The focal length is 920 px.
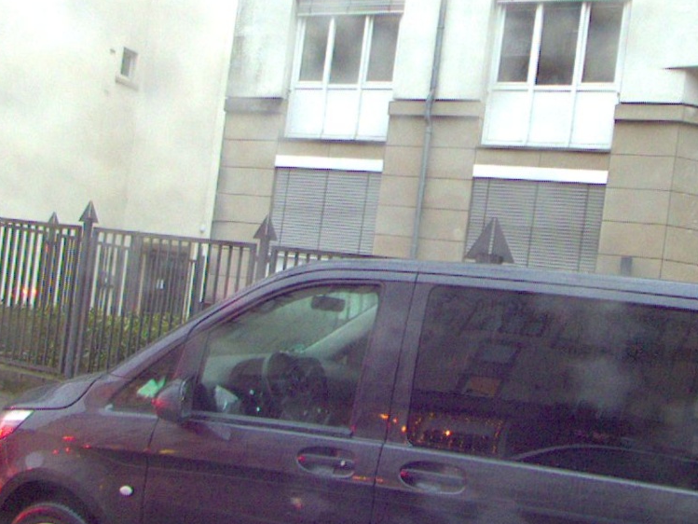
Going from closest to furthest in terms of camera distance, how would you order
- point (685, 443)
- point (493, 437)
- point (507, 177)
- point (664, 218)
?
point (685, 443) < point (493, 437) < point (664, 218) < point (507, 177)

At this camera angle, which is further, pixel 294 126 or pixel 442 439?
pixel 294 126

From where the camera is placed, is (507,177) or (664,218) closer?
(664,218)

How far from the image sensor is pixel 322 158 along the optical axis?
53.2 ft

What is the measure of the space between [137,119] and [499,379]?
79.0 feet

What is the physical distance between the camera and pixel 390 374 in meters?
3.40

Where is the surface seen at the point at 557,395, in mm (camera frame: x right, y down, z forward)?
(703, 432, 3068)

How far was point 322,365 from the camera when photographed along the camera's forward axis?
5293 mm

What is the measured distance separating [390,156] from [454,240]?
184 cm

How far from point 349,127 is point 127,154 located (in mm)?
11253

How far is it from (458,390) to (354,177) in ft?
42.3

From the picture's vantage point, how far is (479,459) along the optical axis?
10.3 feet

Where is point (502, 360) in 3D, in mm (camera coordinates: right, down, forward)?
(533, 330, 3168)

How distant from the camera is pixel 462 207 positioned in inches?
587

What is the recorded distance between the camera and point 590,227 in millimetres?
14007

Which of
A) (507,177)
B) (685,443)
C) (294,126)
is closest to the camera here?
(685,443)

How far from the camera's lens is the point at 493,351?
3206 mm

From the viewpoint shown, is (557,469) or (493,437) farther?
(493,437)

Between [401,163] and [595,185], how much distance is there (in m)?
3.23

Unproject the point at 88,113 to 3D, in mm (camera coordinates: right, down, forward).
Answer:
(-6782, -3695, 24303)

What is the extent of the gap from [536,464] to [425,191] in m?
12.3

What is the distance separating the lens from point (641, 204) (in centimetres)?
1365

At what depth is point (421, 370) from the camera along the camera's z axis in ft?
10.8
